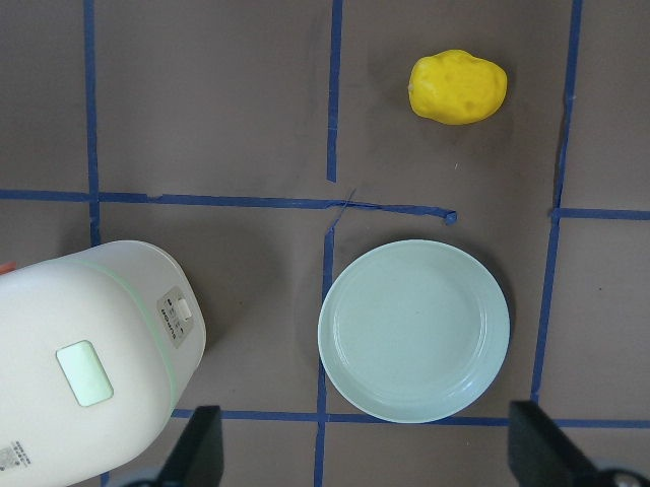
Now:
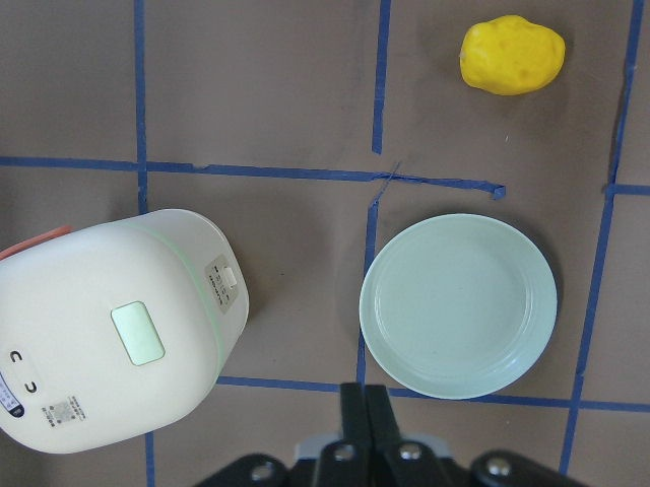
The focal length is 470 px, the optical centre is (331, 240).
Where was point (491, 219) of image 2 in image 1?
[443, 245]
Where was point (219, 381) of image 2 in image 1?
[176, 415]
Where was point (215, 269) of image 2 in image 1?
[168, 302]
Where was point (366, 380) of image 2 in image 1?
[327, 407]
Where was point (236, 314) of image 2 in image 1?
[190, 346]
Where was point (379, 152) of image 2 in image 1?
[334, 180]
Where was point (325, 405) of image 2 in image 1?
[287, 435]
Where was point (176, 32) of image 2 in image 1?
[127, 63]
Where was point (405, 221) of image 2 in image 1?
[361, 248]
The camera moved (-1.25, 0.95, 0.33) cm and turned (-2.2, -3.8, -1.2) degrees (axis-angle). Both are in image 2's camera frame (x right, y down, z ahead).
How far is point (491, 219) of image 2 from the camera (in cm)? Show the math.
In image 1: (443, 245)
Lens distortion: small
With the camera's turn undone = (443, 245) rotated by (2.2, 3.8, 1.2) degrees = (477, 230)
Parallax in x = 477 - 491 = -14 px
Pixels from centre = 477 - 331 = 146 px
Depth = (focal length · move right - pixels from centre · move ahead) / parallax = (470 · (-1.25) - 146 · 0.33) / (-14) = (-587.5 - 48.18) / (-14) = -635.68 / (-14) = 45.4 cm
